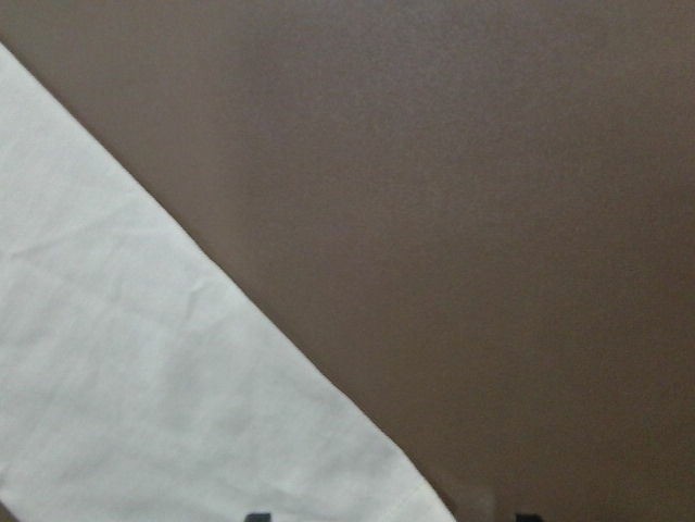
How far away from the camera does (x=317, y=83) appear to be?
170 mm

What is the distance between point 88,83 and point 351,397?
0.15 metres

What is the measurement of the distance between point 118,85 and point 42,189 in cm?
4.9

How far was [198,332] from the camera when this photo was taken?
0.583 feet

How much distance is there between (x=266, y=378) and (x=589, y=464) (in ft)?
0.35

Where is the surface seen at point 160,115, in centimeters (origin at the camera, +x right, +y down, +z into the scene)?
(-6.8, -5.1, 18.0)

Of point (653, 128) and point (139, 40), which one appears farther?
point (139, 40)

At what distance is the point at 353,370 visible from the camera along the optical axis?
0.17 m

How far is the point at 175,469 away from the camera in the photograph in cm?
18.0

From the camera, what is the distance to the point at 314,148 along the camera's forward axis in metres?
0.17

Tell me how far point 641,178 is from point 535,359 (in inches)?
2.53

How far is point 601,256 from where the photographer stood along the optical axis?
0.512ft

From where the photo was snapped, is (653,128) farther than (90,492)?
No

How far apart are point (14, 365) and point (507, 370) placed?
18.1 centimetres

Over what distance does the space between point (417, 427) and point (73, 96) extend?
0.563 ft

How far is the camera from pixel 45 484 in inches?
7.45

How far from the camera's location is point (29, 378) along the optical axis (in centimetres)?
19.0

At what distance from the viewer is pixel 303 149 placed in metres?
0.17

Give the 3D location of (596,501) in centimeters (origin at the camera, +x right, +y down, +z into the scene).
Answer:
(7.8, 7.6, 15.7)

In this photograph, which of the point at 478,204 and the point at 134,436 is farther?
the point at 134,436

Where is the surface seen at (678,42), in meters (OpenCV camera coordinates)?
(0.100, -0.066, 0.151)
